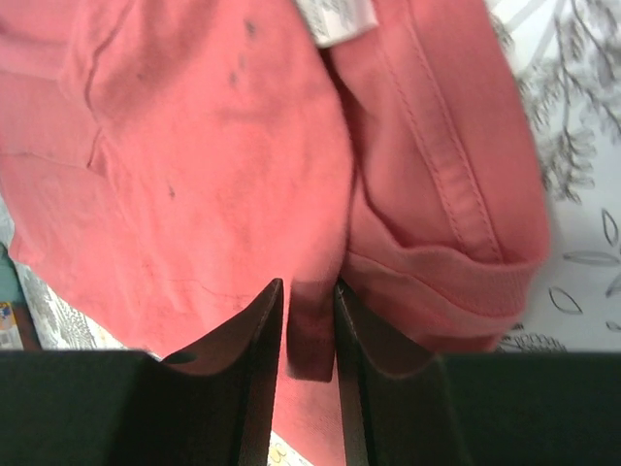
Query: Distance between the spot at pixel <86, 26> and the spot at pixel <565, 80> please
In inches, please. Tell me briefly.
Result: Close to 7.7 in.
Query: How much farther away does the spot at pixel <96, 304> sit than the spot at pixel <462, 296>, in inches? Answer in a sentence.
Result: That's about 8.7 in.
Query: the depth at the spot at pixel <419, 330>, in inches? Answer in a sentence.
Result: I'd say 5.1 in.
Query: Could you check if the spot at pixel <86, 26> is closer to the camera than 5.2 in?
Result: no
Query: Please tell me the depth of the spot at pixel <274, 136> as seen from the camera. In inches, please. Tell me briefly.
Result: Approximately 5.8 in.
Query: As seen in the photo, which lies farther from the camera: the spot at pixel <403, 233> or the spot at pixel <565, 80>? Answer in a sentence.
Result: The spot at pixel <403, 233> lies farther out.
